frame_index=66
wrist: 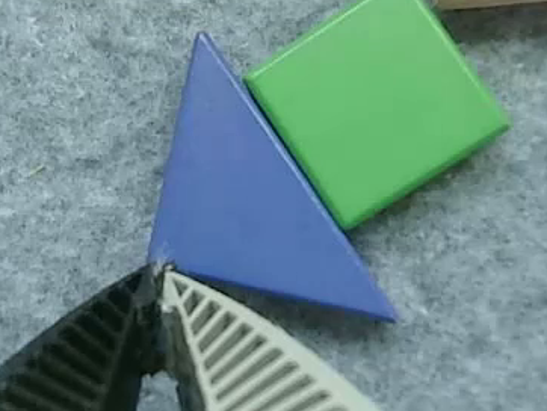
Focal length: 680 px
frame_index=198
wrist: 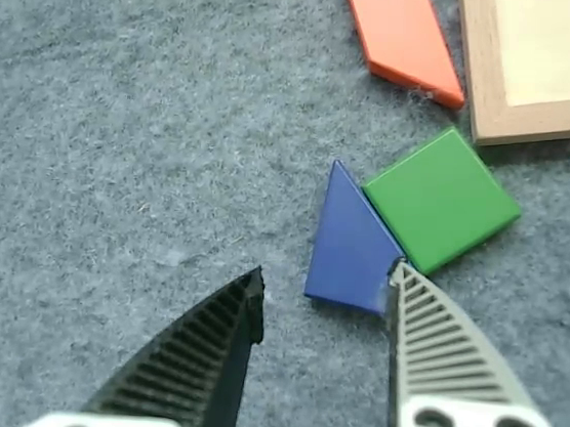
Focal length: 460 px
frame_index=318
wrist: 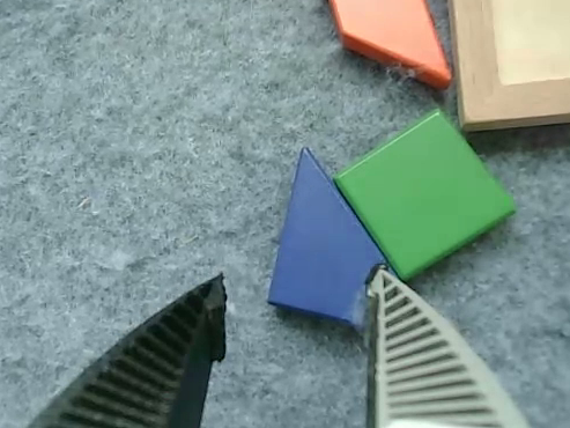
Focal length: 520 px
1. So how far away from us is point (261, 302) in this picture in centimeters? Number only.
15.6
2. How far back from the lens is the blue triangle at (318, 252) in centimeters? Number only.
14.5
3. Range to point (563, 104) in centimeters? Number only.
14.1
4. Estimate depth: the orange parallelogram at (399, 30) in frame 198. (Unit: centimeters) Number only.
15.5
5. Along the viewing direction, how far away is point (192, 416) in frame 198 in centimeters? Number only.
8.0
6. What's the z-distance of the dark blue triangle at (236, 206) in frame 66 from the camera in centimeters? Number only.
12.6
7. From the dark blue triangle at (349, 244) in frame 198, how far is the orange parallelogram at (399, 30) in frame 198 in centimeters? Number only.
7.4
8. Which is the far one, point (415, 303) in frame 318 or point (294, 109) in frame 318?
point (294, 109) in frame 318
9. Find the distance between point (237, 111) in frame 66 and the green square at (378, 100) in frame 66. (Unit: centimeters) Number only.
2.6
